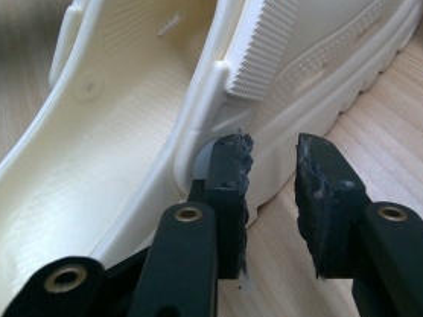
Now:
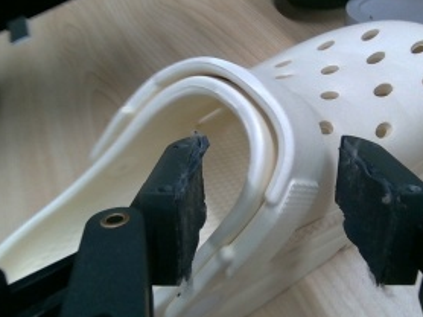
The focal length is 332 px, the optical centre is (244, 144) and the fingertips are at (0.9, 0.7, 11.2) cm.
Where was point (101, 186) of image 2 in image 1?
[70, 114]
